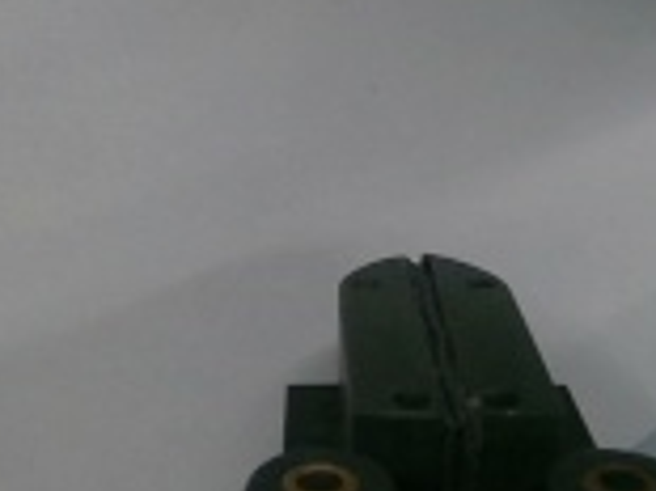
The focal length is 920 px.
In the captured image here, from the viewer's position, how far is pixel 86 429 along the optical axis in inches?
4.30

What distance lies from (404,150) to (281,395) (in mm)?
38

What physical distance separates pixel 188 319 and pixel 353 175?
29 millimetres

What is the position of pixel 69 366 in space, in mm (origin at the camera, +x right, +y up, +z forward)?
(-32, -15, 112)

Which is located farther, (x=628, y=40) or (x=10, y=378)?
(x=628, y=40)

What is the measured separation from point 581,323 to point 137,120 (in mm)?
65

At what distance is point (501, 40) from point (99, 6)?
0.191 feet

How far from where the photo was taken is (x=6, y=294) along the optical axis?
116 mm

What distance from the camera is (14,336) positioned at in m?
0.114

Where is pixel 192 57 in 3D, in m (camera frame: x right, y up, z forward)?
(-0.019, 0.026, 0.131)

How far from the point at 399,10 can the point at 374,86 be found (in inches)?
0.53

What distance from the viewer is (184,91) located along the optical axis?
0.128m

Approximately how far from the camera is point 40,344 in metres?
0.113

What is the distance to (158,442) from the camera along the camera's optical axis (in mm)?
109

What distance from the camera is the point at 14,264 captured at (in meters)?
0.117

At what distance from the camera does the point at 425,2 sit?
5.36 inches

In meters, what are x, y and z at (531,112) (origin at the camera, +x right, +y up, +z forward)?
(0.028, 0.018, 0.129)

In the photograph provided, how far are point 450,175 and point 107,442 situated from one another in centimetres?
5.6

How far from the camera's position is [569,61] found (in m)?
0.133

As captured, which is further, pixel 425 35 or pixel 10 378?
pixel 425 35

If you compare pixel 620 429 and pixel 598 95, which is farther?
pixel 598 95
